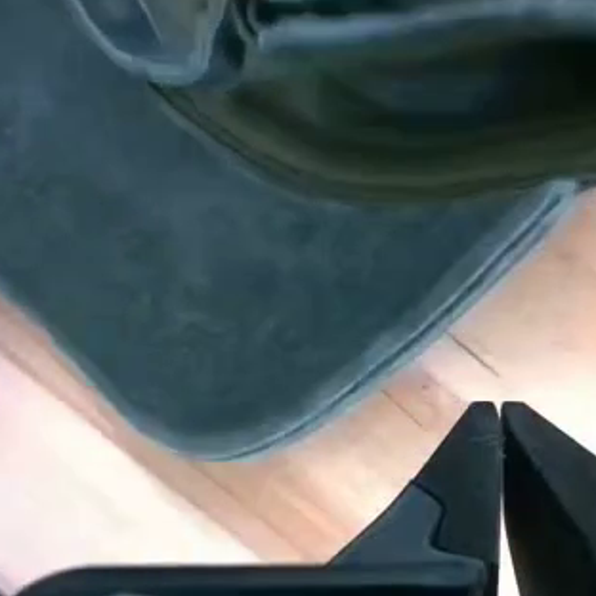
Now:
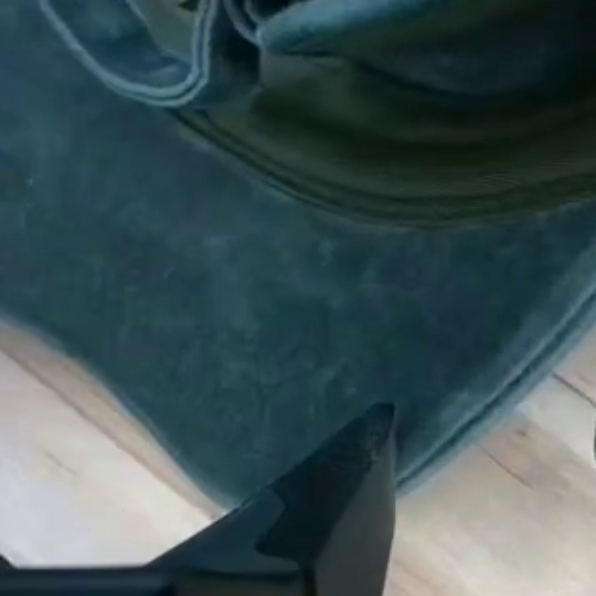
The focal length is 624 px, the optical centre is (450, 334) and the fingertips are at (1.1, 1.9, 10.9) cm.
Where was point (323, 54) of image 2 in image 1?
[303, 63]
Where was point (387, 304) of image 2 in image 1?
[328, 267]
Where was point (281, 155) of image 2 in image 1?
[251, 138]
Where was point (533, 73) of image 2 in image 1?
[462, 102]
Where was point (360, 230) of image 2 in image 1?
[312, 205]
